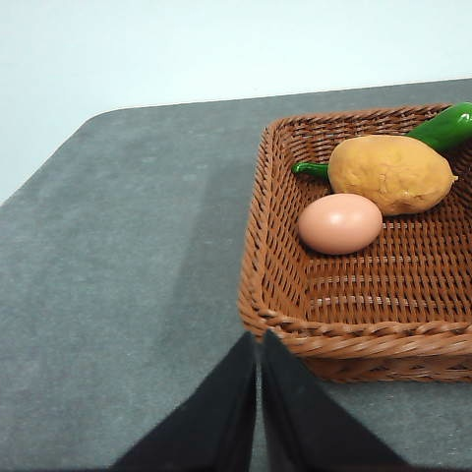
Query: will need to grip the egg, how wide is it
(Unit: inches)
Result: 2.3 in
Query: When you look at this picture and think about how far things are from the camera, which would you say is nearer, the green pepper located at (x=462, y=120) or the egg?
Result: The egg
